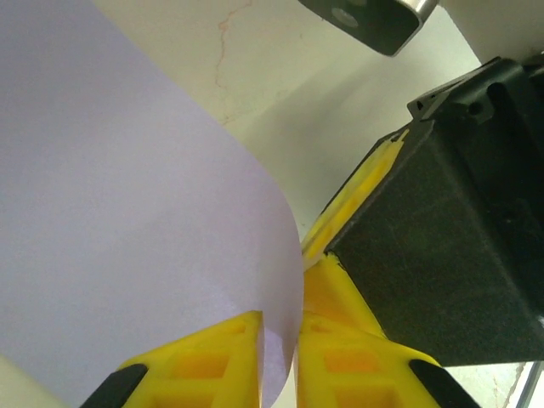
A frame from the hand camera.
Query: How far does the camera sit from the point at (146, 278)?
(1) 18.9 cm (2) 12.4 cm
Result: 2
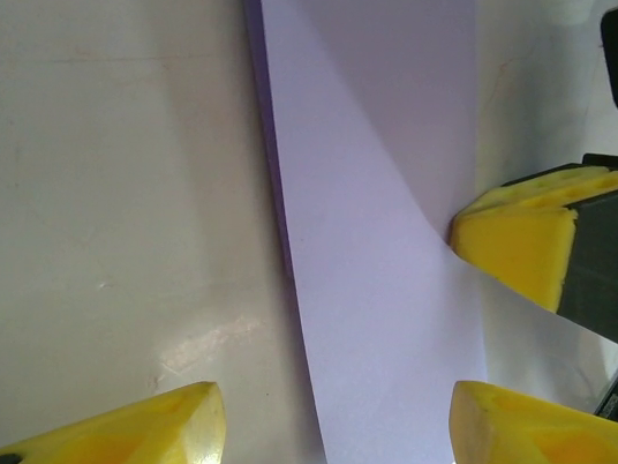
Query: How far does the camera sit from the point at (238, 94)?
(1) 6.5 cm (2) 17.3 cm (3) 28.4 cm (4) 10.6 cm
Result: 4
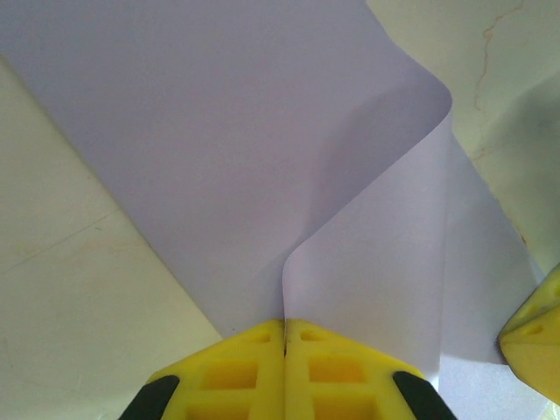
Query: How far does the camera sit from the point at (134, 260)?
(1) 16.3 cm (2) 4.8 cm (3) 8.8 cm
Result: 3
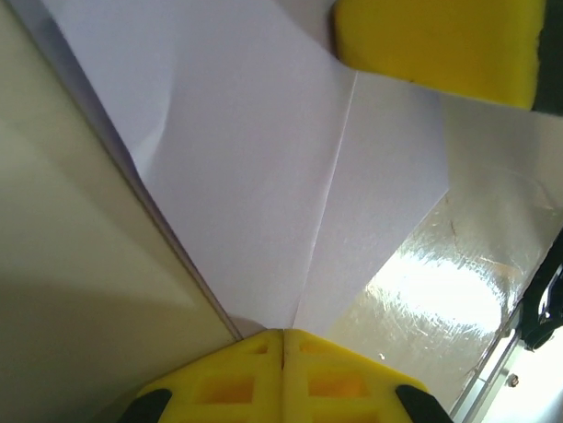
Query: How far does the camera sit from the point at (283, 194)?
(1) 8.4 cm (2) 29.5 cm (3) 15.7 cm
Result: 1
